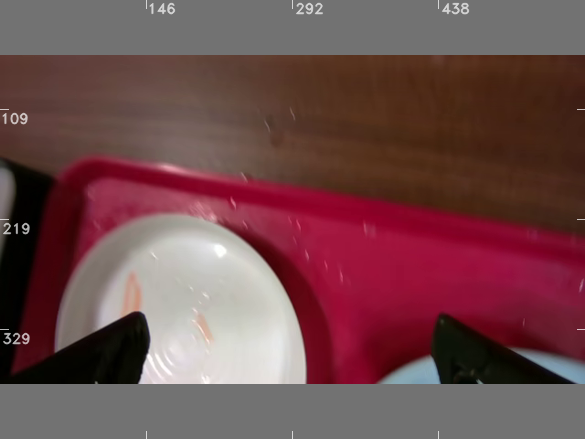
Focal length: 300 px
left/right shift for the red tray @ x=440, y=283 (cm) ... right 9
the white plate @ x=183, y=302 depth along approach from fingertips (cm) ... 10
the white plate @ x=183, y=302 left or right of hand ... left
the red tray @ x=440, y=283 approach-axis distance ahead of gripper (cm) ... 7
